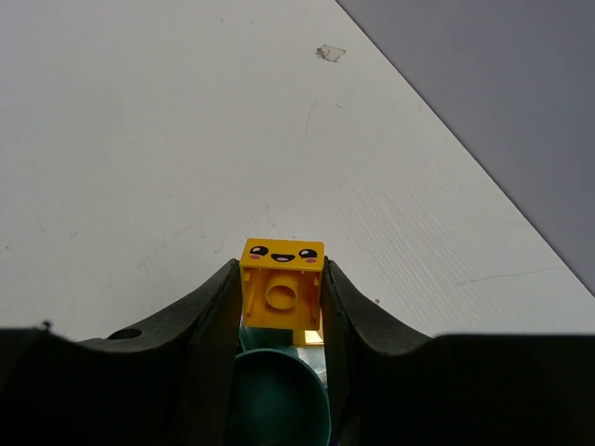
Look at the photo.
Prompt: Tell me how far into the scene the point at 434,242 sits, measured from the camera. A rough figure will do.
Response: 33 cm

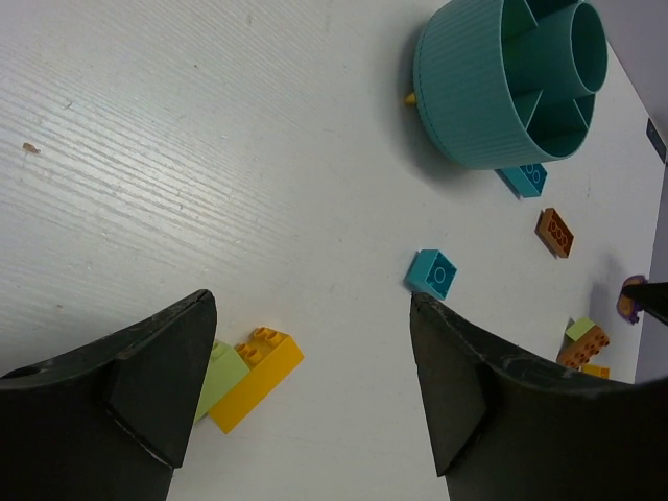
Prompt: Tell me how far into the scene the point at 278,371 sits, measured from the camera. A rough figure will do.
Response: 25 cm

